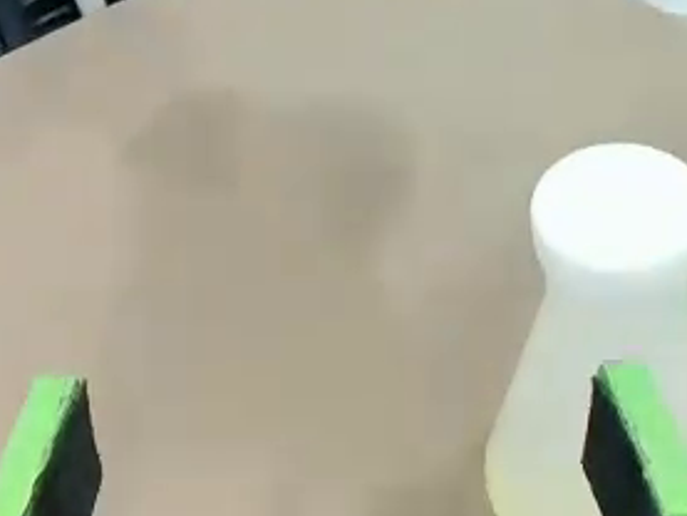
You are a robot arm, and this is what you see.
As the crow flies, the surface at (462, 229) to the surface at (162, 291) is 17.1 cm.
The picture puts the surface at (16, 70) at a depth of 71.5 cm.
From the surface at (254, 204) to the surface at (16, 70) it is 31.1 cm.
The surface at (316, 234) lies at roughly 50.9 cm from the camera.
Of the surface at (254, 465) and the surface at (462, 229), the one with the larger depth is the surface at (462, 229).
